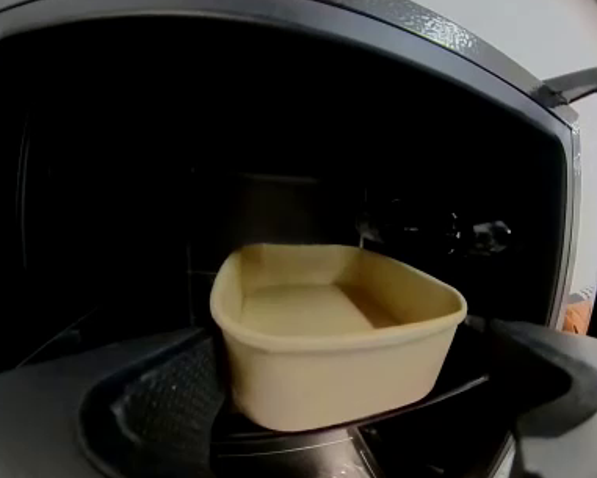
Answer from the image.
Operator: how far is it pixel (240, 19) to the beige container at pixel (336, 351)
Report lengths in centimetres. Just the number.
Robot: 11.7
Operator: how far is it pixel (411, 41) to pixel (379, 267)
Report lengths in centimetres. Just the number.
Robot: 14.6
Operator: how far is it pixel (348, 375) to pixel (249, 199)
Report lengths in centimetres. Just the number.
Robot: 34.0
